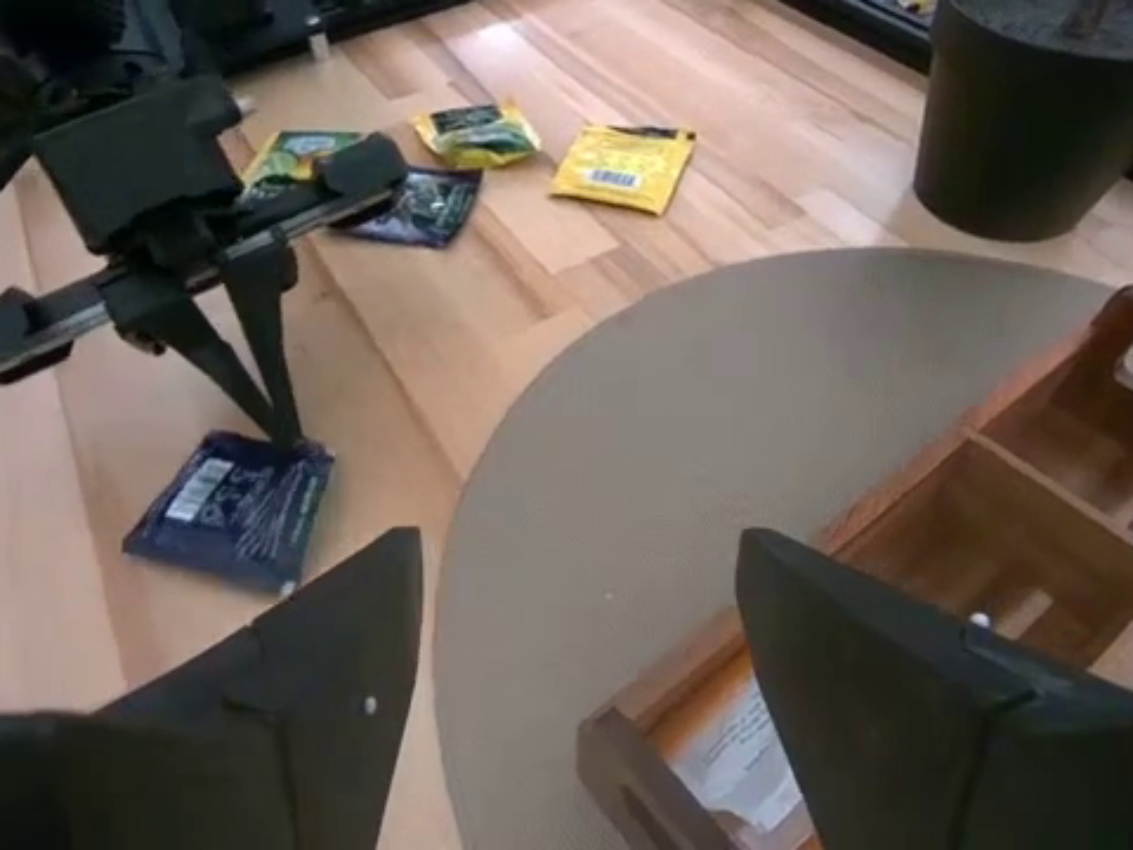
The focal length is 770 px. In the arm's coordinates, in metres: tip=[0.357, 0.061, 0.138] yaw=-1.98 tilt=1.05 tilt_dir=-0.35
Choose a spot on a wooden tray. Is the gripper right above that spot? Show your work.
Wooden tray: pixel (1068, 518)
Spot straight below the gripper: (599, 785)
Offset right in the picture ≈ 0.151 m
Offset up in the picture ≈ 0.074 m
Picture right, in the arm's axes = (cos(yaw), sin(yaw)) = (cos(-1.98), sin(-1.98)) = (-0.398, -0.917)
Picture up, in the arm's axes = (-sin(yaw), cos(yaw)) = (0.917, -0.398)
Move = offset right · picture right + offset up · picture up = 0.151 · (-0.398, -0.917) + 0.074 · (0.917, -0.398) = (0.008, -0.168) m
New position = tip + move = (0.357, 0.061) + (0.008, -0.168) = (0.365, -0.107) m
Distance to move = √(0.008² + (-0.168)²) = 0.168 m
Lined up (within 0.02 m)? 0.168 ≥ 0.02, so no
